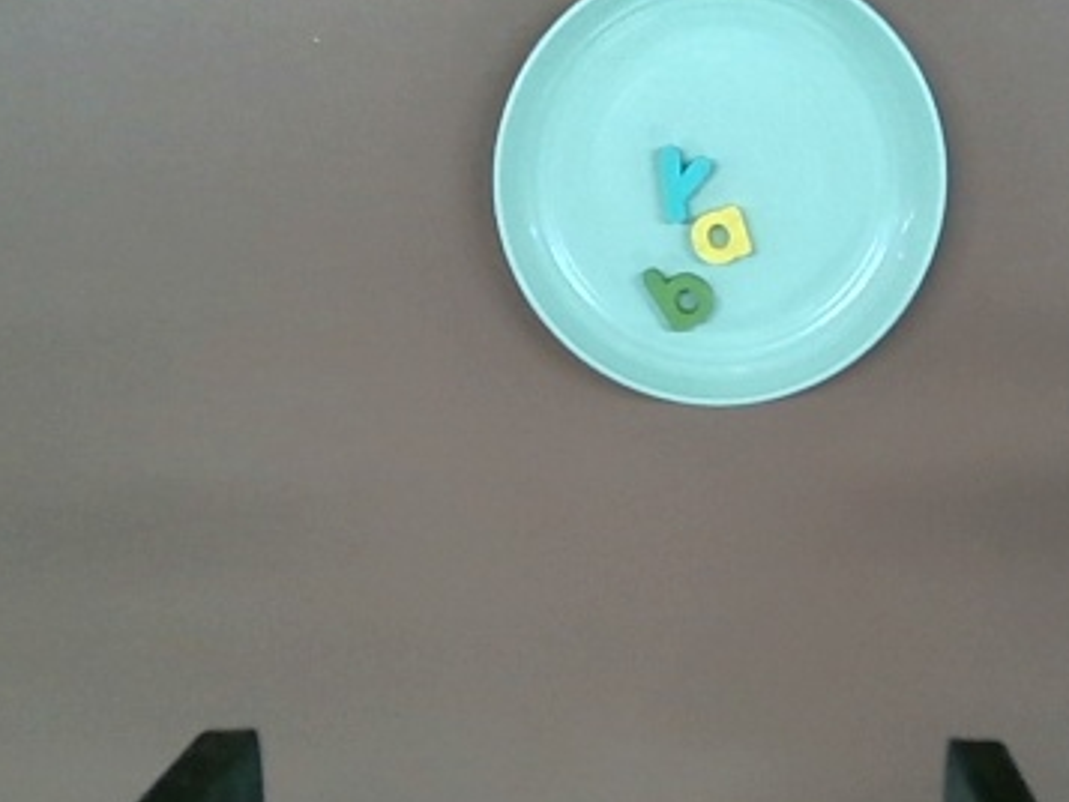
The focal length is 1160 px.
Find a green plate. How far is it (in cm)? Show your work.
Pixel: (738, 61)
Opposite edges: (495, 178), (944, 178)
Span in pixels = 944 − 495 = 449 px
Actual span ≈ 19.7 cm
Distance = focal length × actual span / span in pixels = 1160 × 19.7 / 449 = 50.9 cm
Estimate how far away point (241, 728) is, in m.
0.60
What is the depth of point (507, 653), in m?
0.59
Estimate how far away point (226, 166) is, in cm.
53.2
